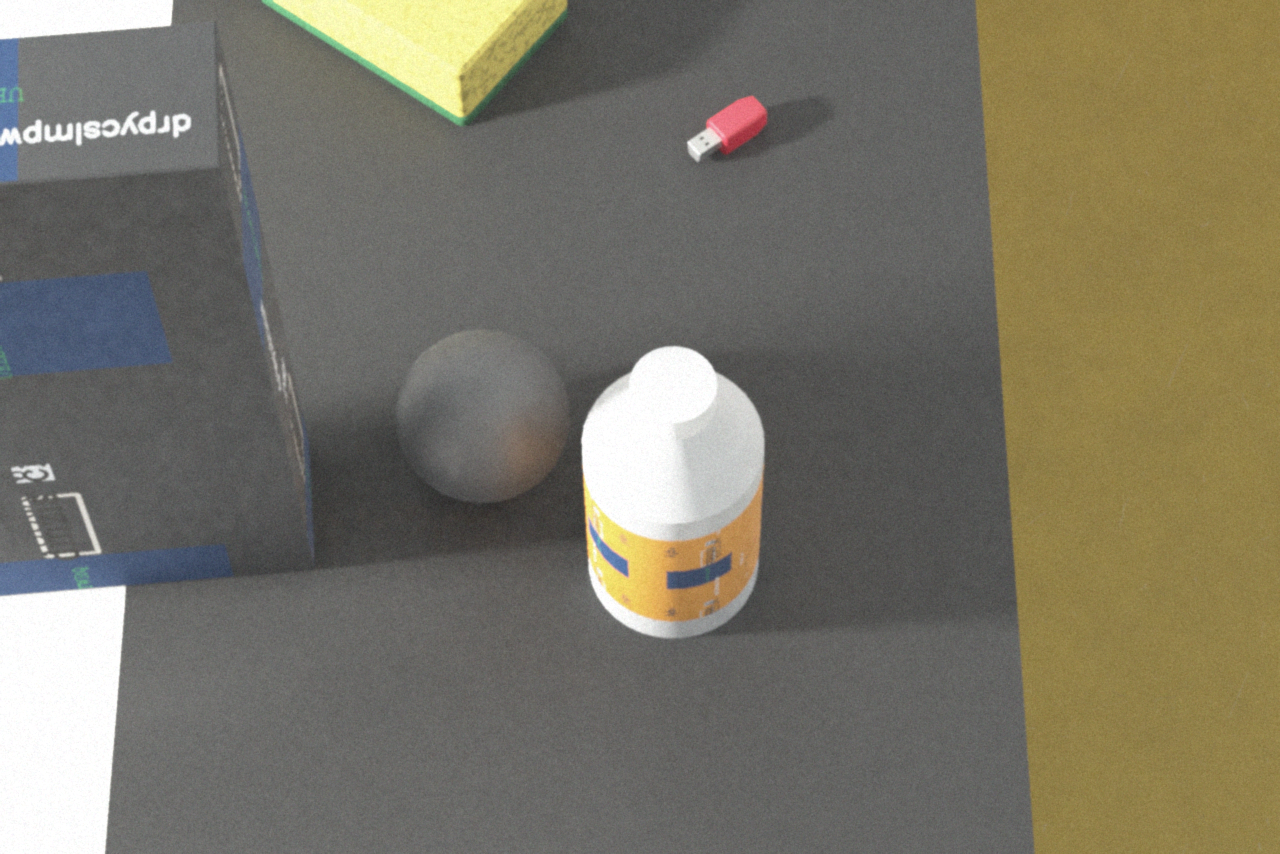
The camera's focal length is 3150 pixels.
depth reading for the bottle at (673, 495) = 110.8 cm
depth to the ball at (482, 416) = 117.4 cm
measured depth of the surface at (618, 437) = 111.1 cm
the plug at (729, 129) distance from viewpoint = 129.3 cm
